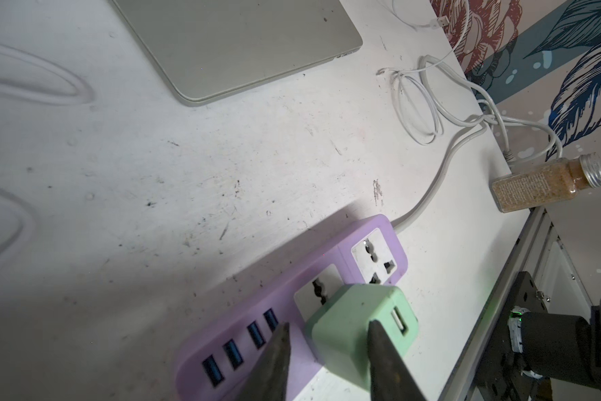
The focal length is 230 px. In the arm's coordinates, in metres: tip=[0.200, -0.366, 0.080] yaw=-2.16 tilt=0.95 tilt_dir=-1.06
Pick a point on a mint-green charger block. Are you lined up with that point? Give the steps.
Mint-green charger block: at (362, 302)
Going straight down, the gripper lands at: (270, 317)
Gap right in the picture ≈ 0.026 m
Gap up in the picture ≈ 0.009 m
Picture right, in the arm's axes = (cos(yaw), sin(yaw)) = (cos(-2.16), sin(-2.16)) = (-0.556, -0.831)
Picture up, in the arm's axes = (-sin(yaw), cos(yaw)) = (0.831, -0.556)
Move = gap right × picture right + gap up × picture up = 0.026 × (-0.556, -0.831) + 0.009 × (0.831, -0.556) = (-0.007, -0.027) m
Target = tip + move = (0.200, -0.366) + (-0.007, -0.027) = (0.193, -0.393) m
Distance to move = √((-0.007)² + (-0.027)²) = 0.028 m
Lined up (within 0.02 m)? 0.028 ≥ 0.02, so no
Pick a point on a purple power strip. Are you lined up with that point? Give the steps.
Purple power strip: at (202, 397)
Going straight down, the gripper lands at: (270, 317)
Gap right in the picture ≈ -0.037 m
Gap up in the picture ≈ -0.025 m
Picture right, in the arm's axes = (cos(yaw), sin(yaw)) = (cos(-2.16), sin(-2.16)) = (-0.556, -0.831)
Picture up, in the arm's axes = (-sin(yaw), cos(yaw)) = (0.831, -0.556)
Move = gap right × picture right + gap up × picture up = -0.037 × (-0.556, -0.831) + (-0.025) × (0.831, -0.556) = (0.000, 0.045) m
Target = tip + move = (0.200, -0.366) + (0.000, 0.045) = (0.200, -0.321) m
Distance to move = √(0.000² + 0.045²) = 0.045 m
Lined up (within 0.02 m)? 0.045 ≥ 0.02, so no
